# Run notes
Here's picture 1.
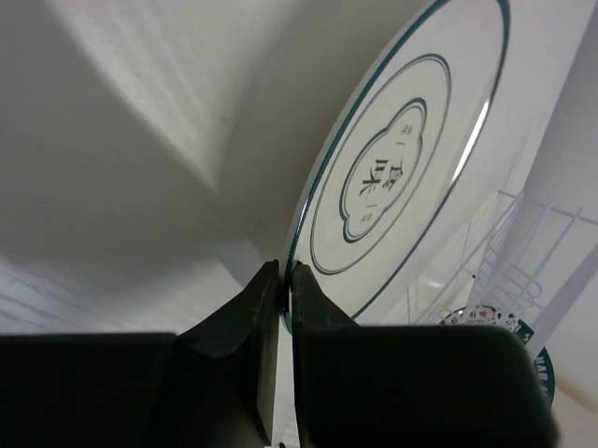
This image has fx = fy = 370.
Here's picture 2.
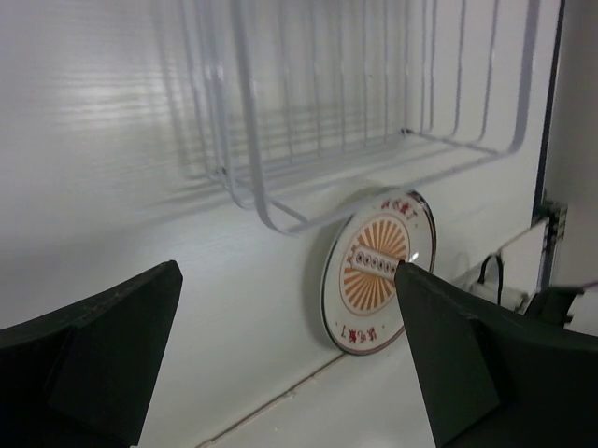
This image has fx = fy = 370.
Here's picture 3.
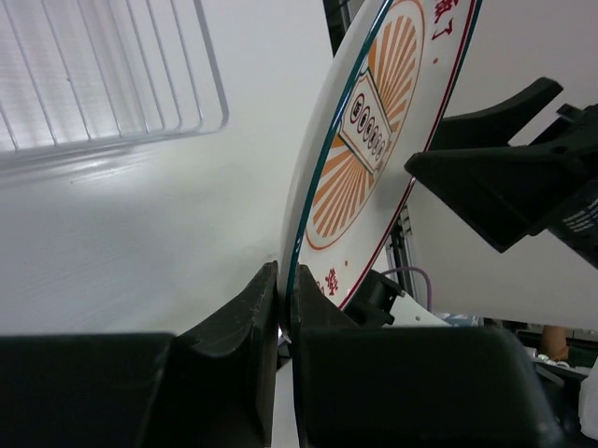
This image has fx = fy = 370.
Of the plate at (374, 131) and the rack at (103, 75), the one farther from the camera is the rack.
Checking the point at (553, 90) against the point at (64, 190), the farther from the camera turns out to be the point at (64, 190).
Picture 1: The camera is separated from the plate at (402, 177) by 21.0 cm.
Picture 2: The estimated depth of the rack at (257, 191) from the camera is 31.0 cm.
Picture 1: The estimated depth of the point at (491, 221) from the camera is 47.4 cm.
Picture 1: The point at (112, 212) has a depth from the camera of 10.3 cm.
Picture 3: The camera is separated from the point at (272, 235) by 56.1 cm.
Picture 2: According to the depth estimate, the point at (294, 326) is 37.1 cm from the camera.
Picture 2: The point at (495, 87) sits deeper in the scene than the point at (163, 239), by 26.9 cm.
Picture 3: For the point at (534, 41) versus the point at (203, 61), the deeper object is the point at (534, 41).
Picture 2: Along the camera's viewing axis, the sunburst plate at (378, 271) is 43.7 cm out.
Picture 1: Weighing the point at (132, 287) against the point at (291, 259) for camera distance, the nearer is the point at (132, 287).
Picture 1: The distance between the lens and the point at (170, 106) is 9.9 cm.
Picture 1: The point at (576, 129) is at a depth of 48.0 cm.
